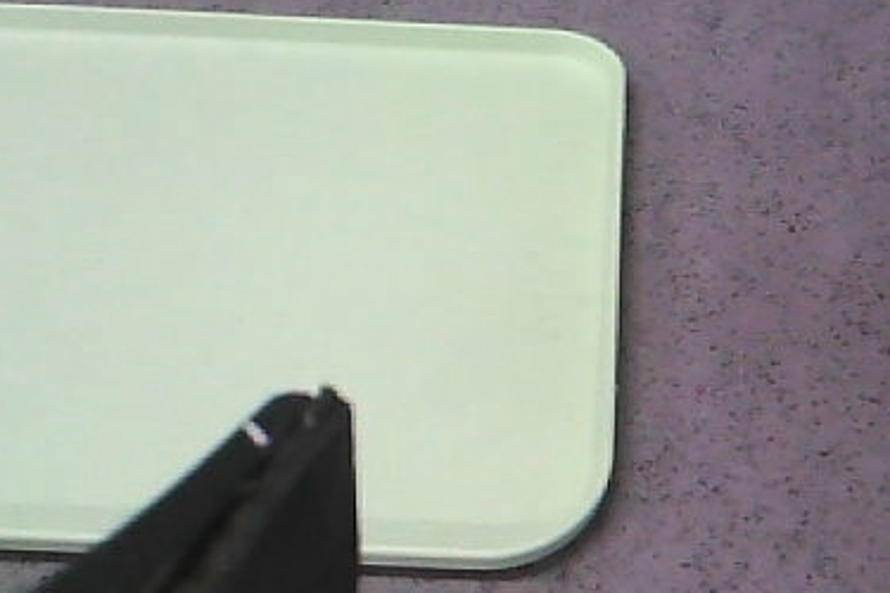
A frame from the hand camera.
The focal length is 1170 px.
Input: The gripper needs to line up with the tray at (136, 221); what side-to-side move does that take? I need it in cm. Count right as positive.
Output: -17.5
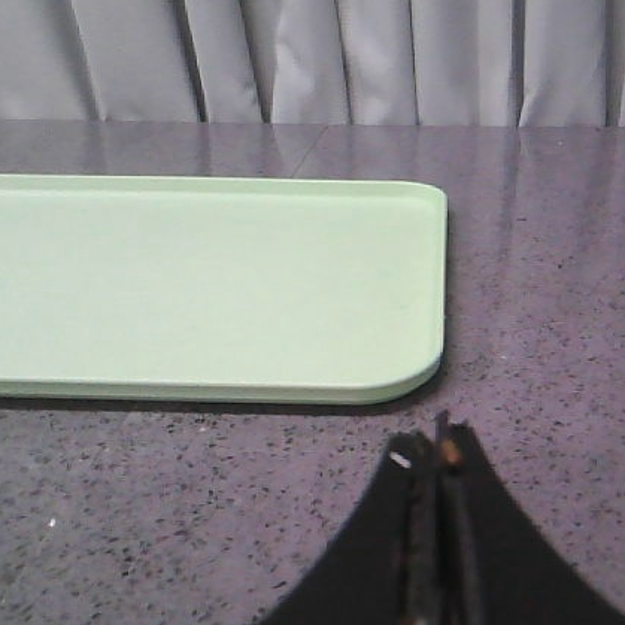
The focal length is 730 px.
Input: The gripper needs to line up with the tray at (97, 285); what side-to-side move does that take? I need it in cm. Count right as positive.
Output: -17.0
